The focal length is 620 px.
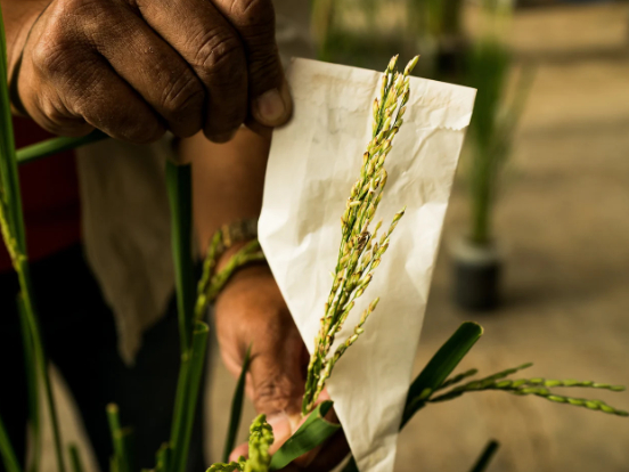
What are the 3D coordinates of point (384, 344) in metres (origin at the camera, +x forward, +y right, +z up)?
(0.38, 0.04, -0.07)

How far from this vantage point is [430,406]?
1.77m

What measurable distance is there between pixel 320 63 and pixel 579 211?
242 centimetres

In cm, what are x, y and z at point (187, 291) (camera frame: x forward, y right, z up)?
(46, -10, -4)

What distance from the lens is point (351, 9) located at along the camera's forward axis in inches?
105

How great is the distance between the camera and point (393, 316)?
15.1 inches

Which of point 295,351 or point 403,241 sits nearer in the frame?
point 403,241

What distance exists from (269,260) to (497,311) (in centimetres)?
181

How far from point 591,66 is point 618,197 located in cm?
164

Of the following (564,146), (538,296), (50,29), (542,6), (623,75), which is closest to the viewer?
(50,29)

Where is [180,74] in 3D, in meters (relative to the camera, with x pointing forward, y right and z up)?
(0.37, -0.08, 0.10)

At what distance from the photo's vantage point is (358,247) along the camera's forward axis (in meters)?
0.32

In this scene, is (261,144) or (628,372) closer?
(261,144)

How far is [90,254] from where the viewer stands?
76 cm

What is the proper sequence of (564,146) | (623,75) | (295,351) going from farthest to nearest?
(623,75), (564,146), (295,351)

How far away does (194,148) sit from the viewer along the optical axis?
2.27ft

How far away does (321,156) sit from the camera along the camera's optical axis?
0.39 meters

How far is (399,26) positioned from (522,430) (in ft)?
6.70

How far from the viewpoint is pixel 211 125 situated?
1.36 feet

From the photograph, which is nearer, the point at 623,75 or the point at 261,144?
the point at 261,144

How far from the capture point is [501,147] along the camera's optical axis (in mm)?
1905

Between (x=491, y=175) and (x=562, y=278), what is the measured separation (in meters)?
0.55

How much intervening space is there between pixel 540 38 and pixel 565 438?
355 cm
